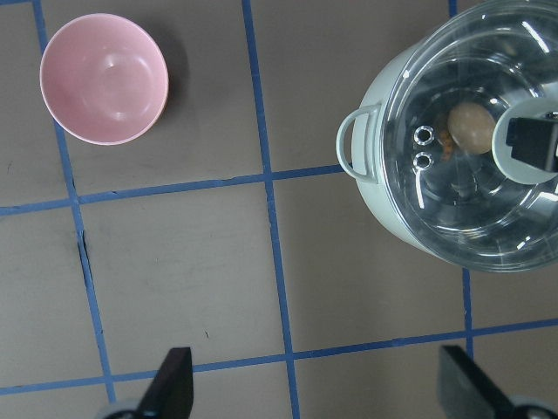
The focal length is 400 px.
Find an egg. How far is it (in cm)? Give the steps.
Pixel: (472, 124)
Opposite edges: (466, 151), (475, 103)
Size in the image = sqrt((475 - 466)^2 + (151 - 103)^2) = 49 px
Real size: about 5.0 cm
Distance from the camera = focal length * real size / size in the image = 400 * 5.0 / 49 = 40.8 cm
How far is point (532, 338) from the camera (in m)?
0.54
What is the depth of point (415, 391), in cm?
54.3
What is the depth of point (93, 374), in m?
0.53
